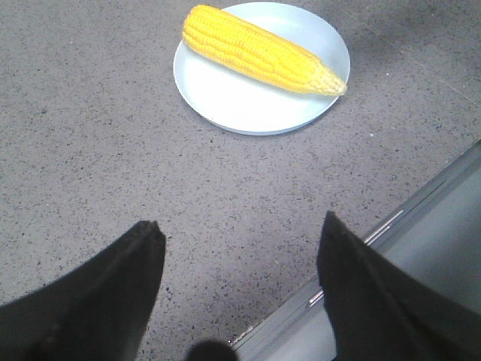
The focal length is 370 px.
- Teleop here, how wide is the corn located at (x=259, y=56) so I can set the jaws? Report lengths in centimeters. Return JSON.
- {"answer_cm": 4.8}
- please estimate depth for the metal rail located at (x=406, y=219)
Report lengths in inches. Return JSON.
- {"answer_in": 12.3}
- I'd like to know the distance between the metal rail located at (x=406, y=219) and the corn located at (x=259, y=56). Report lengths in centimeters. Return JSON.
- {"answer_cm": 19.8}
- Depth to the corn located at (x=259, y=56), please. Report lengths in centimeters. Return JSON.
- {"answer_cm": 35.7}
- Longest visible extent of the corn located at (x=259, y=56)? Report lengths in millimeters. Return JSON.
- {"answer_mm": 178}
